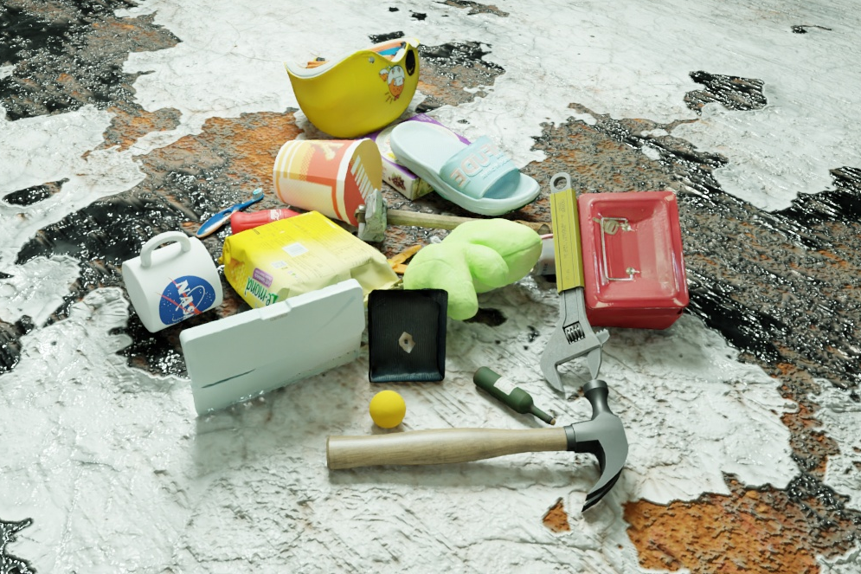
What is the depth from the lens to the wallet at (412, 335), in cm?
90.4
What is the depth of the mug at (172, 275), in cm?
96.1
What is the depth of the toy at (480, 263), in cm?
98.9
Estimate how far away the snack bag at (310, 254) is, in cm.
98.4
